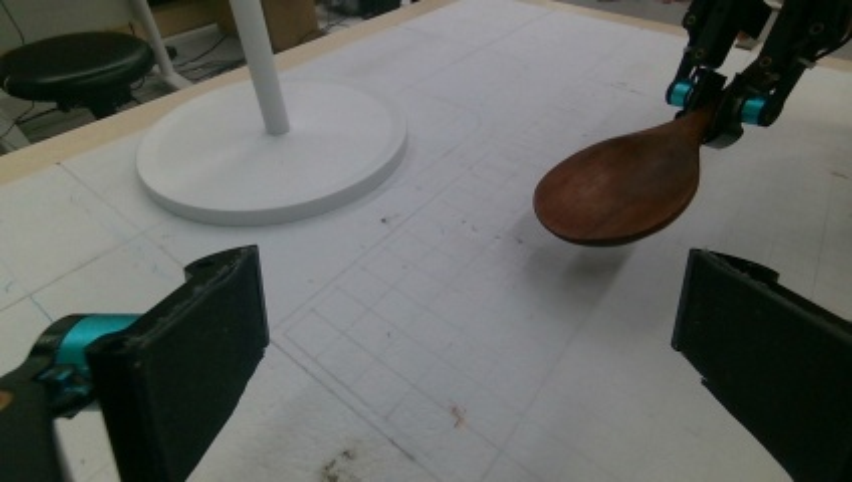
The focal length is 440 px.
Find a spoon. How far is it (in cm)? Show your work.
Location: (617, 185)
Opposite edges: (537, 218), (699, 164)
Span in pixels = sqrt((699 - 537)^2 + (218 - 164)^2) = 171 px
Physical span: about 8.6 cm
Depth = focal length * physical span / span in pixels = 440 * 8.6 / 171 = 22.1 cm
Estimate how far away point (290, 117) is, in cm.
36.9
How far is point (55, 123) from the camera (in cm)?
147.1
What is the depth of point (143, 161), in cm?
31.9
